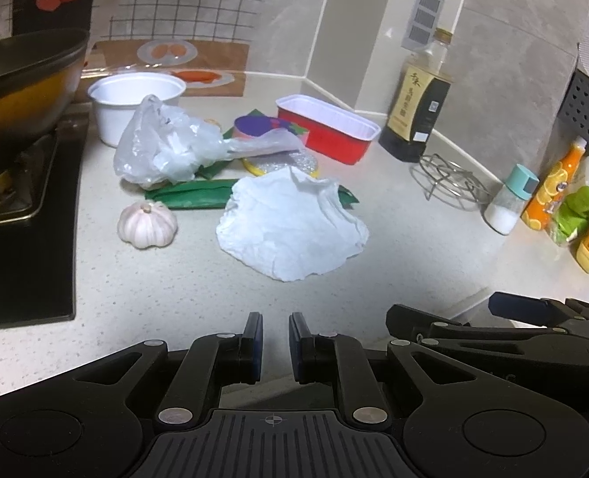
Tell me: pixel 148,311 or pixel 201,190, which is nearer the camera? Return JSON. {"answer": "pixel 148,311"}
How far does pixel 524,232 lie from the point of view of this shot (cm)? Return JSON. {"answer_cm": 53.1}
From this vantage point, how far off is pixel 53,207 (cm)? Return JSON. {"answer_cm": 27.5}
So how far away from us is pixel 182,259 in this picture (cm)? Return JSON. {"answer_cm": 28.2}
